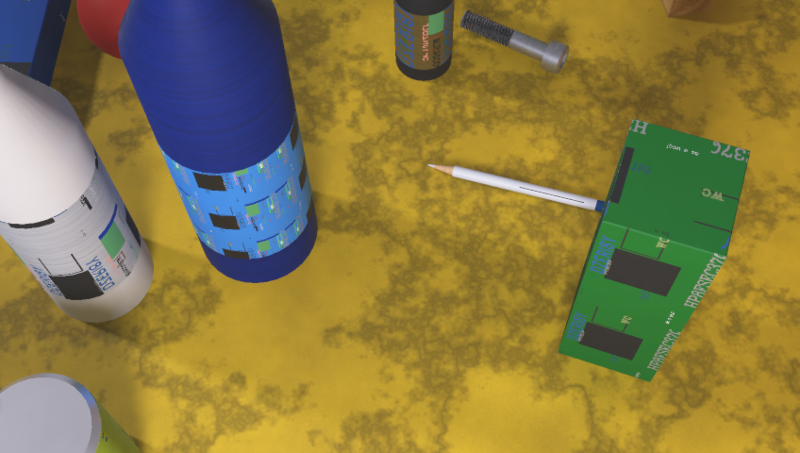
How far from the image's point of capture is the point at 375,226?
75.0cm

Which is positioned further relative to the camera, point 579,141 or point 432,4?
point 579,141

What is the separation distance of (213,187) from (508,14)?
348mm

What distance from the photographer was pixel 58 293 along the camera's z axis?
2.214ft

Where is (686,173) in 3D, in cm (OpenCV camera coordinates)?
(15.5, -2.9, 54.1)

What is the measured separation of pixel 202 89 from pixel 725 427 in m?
0.412

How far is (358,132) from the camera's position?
0.789m

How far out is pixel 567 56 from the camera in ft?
2.659

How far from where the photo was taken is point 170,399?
689 millimetres

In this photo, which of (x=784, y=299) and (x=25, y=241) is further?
(x=784, y=299)

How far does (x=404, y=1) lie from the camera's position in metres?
0.734

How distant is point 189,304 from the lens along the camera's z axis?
2.370 ft

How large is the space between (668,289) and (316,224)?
0.279 m

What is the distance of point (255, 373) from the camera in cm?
69.7

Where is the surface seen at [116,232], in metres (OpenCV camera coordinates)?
(-0.185, 0.004, 0.650)

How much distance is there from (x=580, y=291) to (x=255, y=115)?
0.726ft

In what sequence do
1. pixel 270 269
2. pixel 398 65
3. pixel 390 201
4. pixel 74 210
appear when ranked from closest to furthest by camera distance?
pixel 74 210, pixel 270 269, pixel 390 201, pixel 398 65
